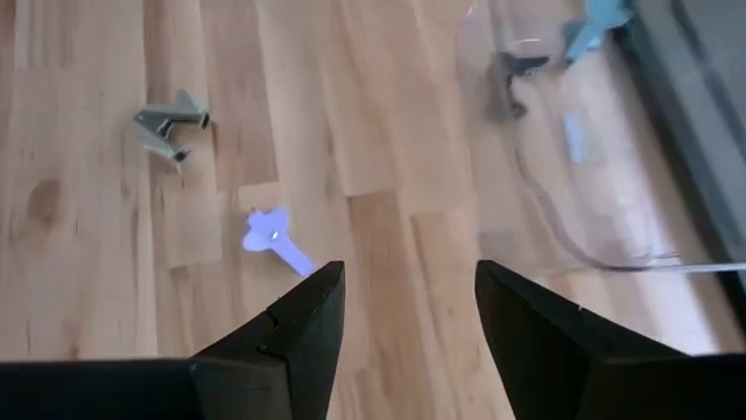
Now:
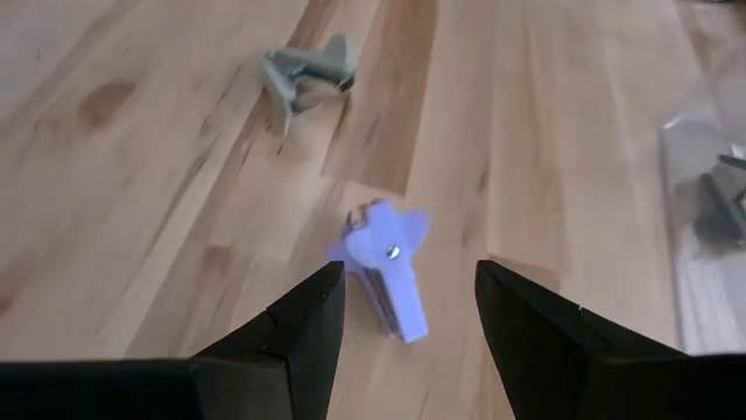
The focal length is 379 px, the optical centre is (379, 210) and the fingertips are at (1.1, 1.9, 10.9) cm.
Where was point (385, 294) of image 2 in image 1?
[280, 259]
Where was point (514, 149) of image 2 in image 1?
[346, 106]
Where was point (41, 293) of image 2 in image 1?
[90, 337]
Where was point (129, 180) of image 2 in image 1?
[98, 248]
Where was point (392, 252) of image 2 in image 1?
[273, 235]
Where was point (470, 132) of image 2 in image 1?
[310, 107]
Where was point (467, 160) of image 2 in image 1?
[314, 131]
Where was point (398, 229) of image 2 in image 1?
[271, 220]
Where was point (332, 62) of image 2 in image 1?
[186, 110]
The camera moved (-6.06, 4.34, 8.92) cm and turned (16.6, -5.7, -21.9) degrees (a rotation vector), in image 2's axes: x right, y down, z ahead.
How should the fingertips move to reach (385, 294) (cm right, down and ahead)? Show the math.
In image 1: (280, 259)
Lens distortion: small
Corrected for the turn = (280, 259) rotated by (-16.6, 5.7, 21.9) degrees = (281, 336)
Disparity in x = 281 - 385 = -104 px
Pixels from centre = 281 - 379 = -98 px
Depth = (focal length × move right - pixels from centre × move ahead) / disparity = (379 × (-6.06) - (-98) × 8.92) / (-104) = (-2296.74 - (-874.16)) / (-104) = -1422.58 / (-104) = 13.7 cm
Right of the camera = (x - centre x) × depth / focal length = (385 - 379) × 13.7 / 379 = 0.2 cm
Down from the camera = (y - centre y) × depth / focal length = (294 - 210) × 13.7 / 379 = 3.0 cm
Offset = (right, down, depth) - fingertips = (0.2, 3.0, 13.7) - (1.1, 1.9, 10.9) = (-0.9, 1.1, 2.8) cm
Between the fingers? no
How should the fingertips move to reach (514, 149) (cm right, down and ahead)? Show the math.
In image 1: (346, 106)
Lens distortion: small
Corrected for the turn = (346, 106) rotated by (-16.6, 5.7, 21.9) degrees = (403, 218)
Disparity in x = 403 - 514 = -111 px
Pixels from centre = 403 - 379 = 24 px
Depth = (focal length × move right - pixels from centre × move ahead) / disparity = (379 × (-6.06) - 24 × 8.92) / (-111) = (-2296.74 - 214.08) / (-111) = -2510.82 / (-111) = 22.6 cm
Right of the camera = (x - centre x) × depth / focal length = (514 - 379) × 22.6 / 379 = 8.1 cm
Down from the camera = (y - centre y) × depth / focal length = (149 - 210) × 22.6 / 379 = -3.6 cm
Offset = (right, down, depth) - fingertips = (8.1, -3.6, 22.6) - (1.1, 1.9, 10.9) = (7.0, -5.5, 11.7) cm
Between the fingers? no
